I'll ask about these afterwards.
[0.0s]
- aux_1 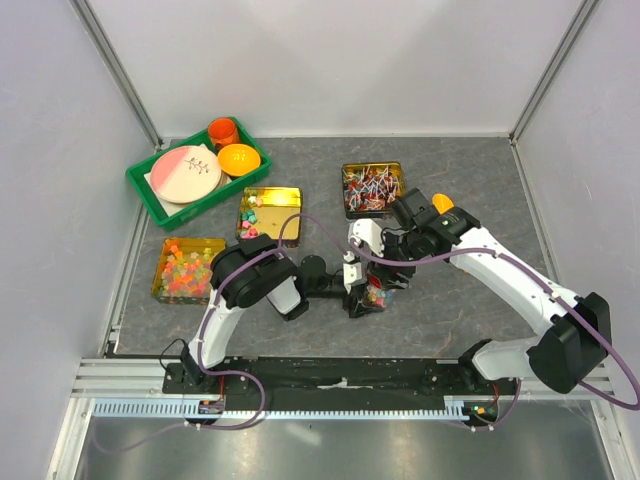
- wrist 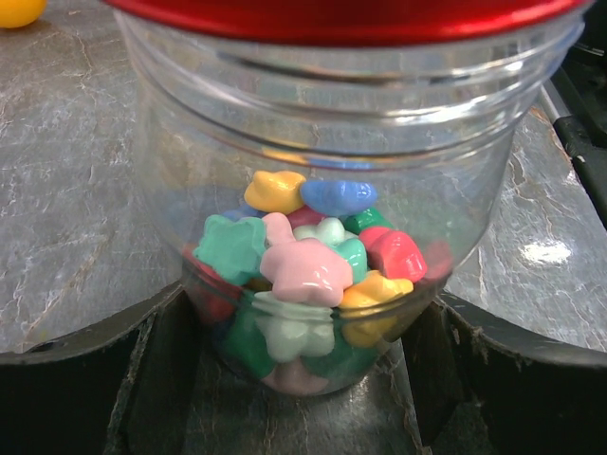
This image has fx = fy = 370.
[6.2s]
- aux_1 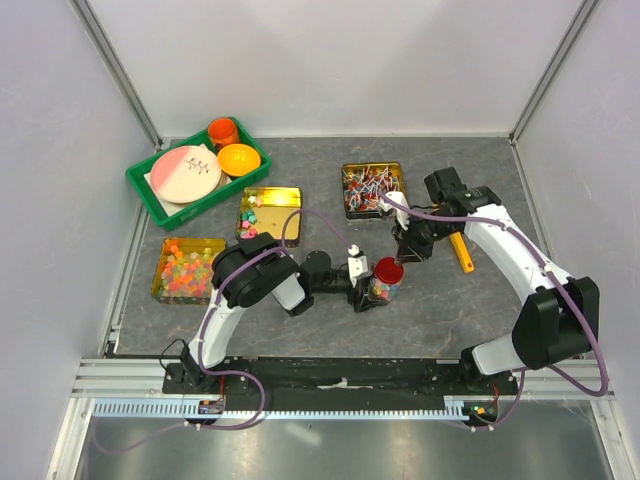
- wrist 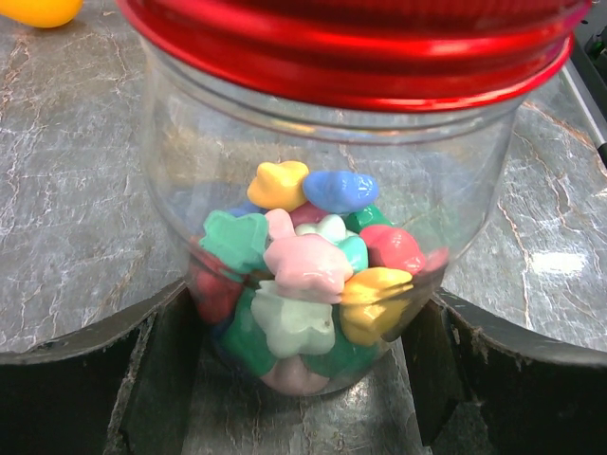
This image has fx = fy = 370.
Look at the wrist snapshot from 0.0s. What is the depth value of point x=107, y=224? Close to 16.9 cm.
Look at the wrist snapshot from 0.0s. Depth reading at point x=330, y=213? About 10.9 cm from the camera.
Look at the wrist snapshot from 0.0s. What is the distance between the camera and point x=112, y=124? 20.5 cm or so.
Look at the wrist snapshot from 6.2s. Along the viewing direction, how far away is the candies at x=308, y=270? Around 9.1 cm.
